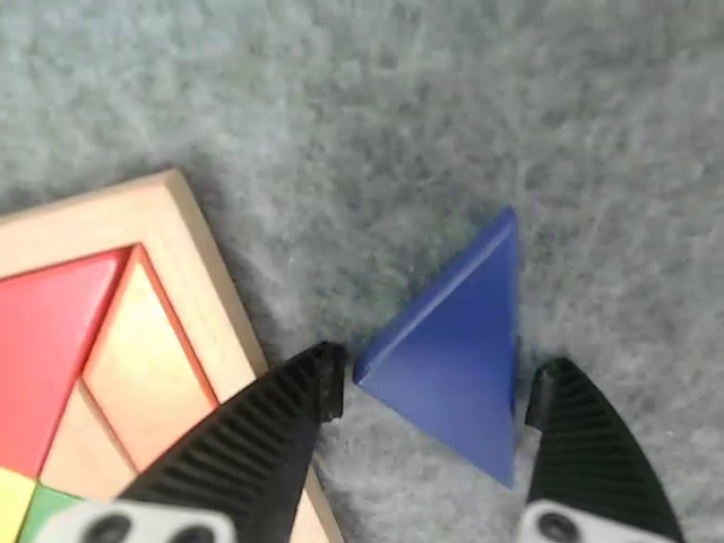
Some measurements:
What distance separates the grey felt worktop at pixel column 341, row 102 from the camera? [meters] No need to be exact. roughly 0.11 m
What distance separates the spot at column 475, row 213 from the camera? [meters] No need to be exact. roughly 0.11 m
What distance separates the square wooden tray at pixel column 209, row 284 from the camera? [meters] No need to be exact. roughly 0.12 m
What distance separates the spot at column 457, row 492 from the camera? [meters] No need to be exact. roughly 0.15 m
